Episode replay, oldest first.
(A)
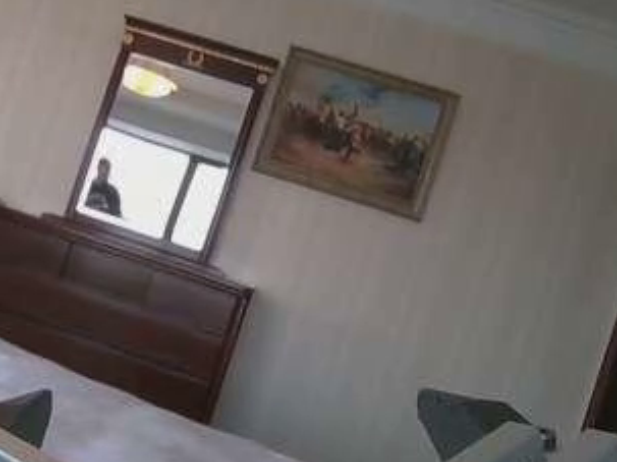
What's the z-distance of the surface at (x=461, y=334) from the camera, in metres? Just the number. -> 3.69
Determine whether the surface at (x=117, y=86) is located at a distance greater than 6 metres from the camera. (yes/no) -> no
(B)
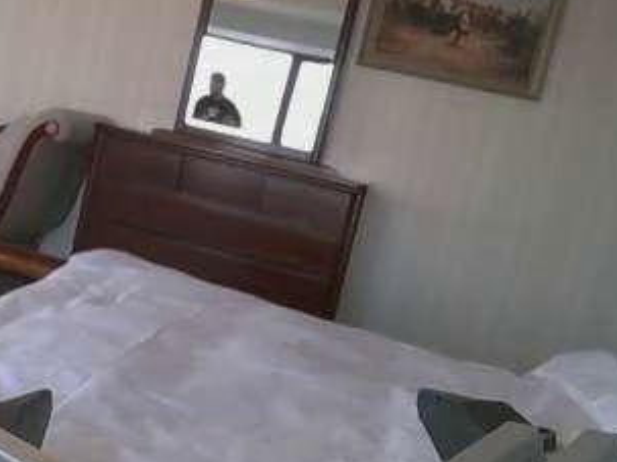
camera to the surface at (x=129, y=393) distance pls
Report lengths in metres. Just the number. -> 1.01
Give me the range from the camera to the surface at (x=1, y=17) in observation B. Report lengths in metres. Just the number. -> 3.72
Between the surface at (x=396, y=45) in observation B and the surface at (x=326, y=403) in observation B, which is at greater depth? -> surface at (x=396, y=45) in observation B
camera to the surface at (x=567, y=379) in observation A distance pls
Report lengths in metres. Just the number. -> 3.70
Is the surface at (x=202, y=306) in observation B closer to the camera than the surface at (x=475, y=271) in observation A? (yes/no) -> yes
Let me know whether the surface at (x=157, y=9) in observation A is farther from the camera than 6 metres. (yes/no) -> no
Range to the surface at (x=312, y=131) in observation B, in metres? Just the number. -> 3.66
